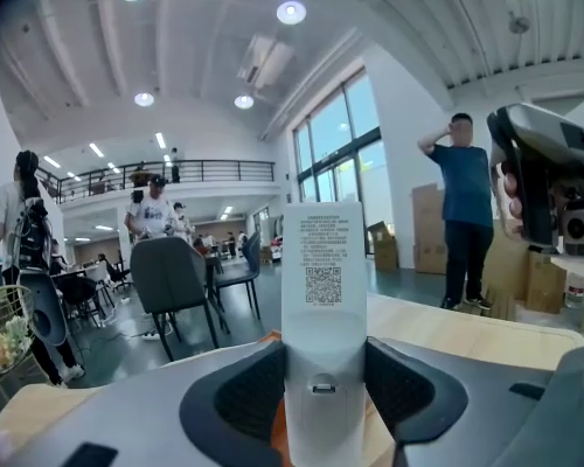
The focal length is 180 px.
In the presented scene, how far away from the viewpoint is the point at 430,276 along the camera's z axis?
1894mm

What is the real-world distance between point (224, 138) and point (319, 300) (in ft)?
22.32

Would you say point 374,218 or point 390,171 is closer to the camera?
point 390,171

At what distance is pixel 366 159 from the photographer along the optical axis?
352.2 centimetres

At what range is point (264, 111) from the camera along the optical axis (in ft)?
18.54

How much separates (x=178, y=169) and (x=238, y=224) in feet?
8.93

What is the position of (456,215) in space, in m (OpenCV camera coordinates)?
(1.212, -0.171, 0.992)

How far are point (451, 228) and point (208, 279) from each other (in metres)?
2.00

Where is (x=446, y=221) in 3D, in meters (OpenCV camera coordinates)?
(1.222, -0.130, 1.097)

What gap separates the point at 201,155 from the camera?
539.6 cm

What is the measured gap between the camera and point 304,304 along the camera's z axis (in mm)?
84

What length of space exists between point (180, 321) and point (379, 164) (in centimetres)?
416.0

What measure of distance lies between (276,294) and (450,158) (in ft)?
8.16

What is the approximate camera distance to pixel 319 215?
0.09 metres

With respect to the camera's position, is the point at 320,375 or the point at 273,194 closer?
the point at 320,375

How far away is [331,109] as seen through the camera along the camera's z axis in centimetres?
424.2

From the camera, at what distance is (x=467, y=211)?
92.5cm

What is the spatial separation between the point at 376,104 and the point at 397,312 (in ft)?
12.11

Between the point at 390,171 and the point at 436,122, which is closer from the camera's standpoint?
the point at 436,122

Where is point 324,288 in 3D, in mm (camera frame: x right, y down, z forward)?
(16, 28, 84)

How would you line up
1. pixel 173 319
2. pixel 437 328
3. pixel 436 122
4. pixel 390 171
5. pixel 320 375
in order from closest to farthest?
pixel 320 375
pixel 437 328
pixel 173 319
pixel 436 122
pixel 390 171

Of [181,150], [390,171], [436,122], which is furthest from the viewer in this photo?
[181,150]

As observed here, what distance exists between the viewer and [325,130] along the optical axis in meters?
4.54
